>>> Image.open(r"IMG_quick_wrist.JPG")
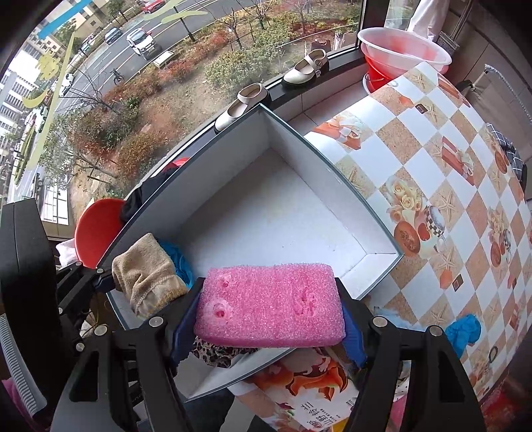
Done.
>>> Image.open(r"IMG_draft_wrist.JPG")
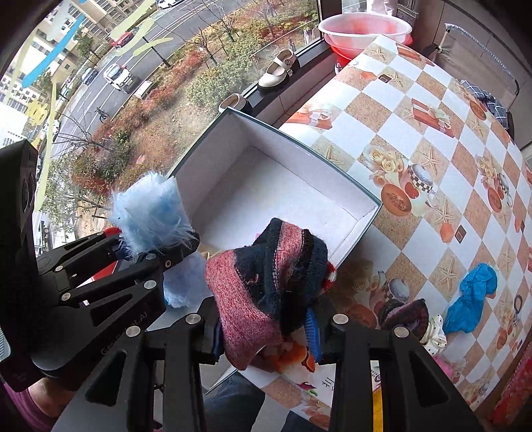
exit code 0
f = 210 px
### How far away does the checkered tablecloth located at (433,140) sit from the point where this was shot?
Roughly 24.0 cm.

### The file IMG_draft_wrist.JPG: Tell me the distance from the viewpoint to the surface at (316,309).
Estimated at 8.6 cm.

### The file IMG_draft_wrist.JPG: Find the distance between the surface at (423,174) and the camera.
Looks like 24.2 cm.

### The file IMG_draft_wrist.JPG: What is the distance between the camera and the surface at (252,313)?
Depth: 7.8 cm.

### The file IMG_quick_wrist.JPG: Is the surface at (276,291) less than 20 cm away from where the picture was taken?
yep

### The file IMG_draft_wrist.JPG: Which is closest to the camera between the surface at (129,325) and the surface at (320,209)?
The surface at (129,325).

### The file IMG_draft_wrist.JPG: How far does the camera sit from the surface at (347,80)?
I'd say 28.5 cm.

